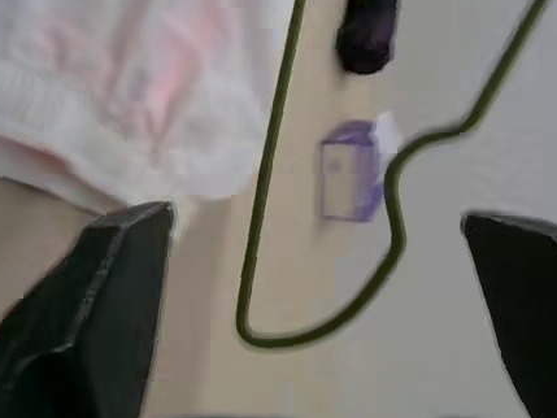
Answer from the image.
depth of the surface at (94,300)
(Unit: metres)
Estimated at 0.065 metres.
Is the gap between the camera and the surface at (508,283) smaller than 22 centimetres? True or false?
true
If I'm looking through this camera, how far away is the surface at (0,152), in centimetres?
Its depth is about 18.0 centimetres.
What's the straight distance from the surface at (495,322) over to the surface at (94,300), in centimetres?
Roughly 7.0 centimetres in a straight line.
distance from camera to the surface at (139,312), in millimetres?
It's about 82 millimetres away.
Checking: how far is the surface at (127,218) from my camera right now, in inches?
It's 3.3 inches away.
